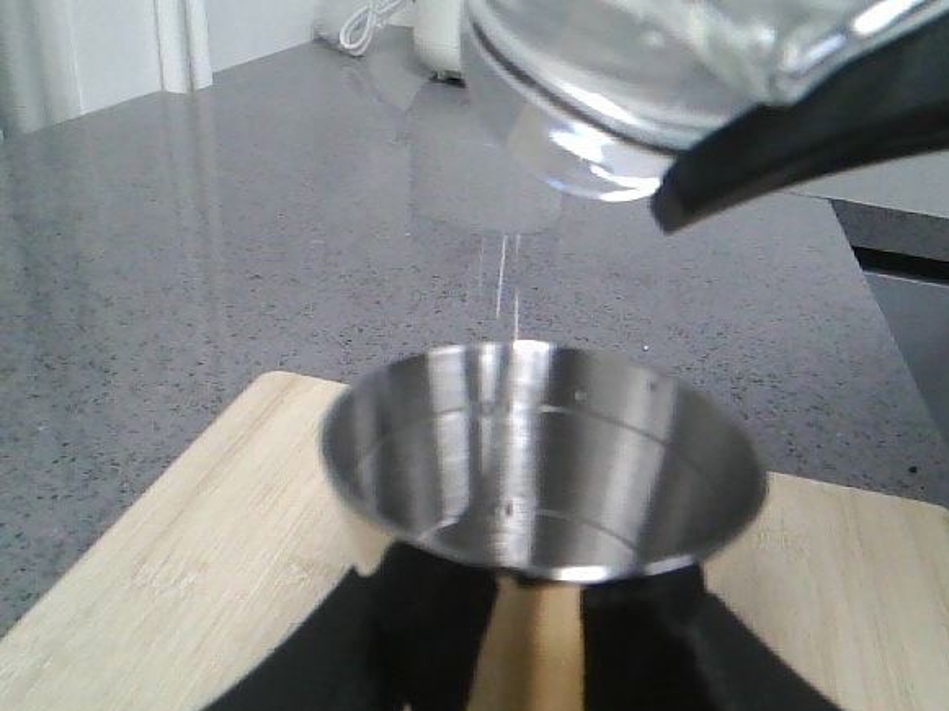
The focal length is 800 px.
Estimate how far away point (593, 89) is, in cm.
11.5
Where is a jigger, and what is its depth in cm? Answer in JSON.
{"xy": [539, 491], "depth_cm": 10.9}
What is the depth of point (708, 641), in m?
0.084
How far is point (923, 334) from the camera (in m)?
0.757
